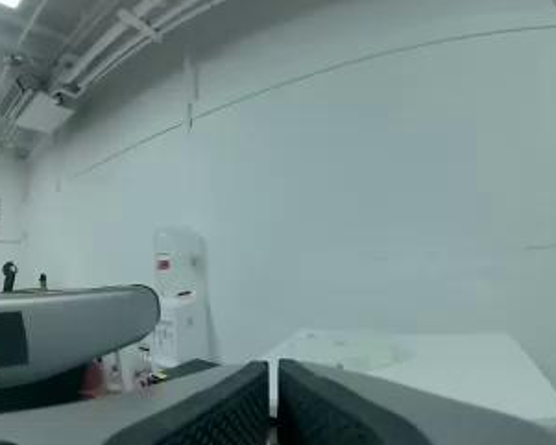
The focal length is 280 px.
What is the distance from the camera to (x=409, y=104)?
4.081 ft

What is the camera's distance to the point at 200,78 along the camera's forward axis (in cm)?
193.9

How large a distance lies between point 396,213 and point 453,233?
0.916ft

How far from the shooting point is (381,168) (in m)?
1.314

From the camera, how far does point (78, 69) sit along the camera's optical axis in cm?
191.3

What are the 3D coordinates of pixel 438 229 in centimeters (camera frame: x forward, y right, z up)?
(118.2, 73.4, -3.5)

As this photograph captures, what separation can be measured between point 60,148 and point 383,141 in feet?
13.646

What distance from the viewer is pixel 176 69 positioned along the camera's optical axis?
2.089 meters

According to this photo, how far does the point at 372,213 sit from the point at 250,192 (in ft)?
2.420

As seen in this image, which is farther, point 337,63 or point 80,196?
point 80,196

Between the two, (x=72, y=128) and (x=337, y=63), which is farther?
(x=72, y=128)

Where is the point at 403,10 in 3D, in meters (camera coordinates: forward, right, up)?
(1.234, 0.688, 1.155)

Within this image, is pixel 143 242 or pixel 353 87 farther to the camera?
pixel 143 242

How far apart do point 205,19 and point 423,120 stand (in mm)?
1891

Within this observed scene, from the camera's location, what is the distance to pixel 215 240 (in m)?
1.825

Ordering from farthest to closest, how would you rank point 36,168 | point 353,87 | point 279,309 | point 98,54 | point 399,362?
point 36,168
point 98,54
point 279,309
point 353,87
point 399,362

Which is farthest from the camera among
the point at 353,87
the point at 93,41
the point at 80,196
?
the point at 80,196

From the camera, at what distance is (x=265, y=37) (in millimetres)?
1664

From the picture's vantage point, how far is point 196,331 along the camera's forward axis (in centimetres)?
174.9

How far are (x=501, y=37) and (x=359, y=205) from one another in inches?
44.30

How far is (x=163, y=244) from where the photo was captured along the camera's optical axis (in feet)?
5.619

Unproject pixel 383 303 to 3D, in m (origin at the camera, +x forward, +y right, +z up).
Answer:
(1.296, 0.514, -0.397)

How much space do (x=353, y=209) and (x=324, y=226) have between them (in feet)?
0.588
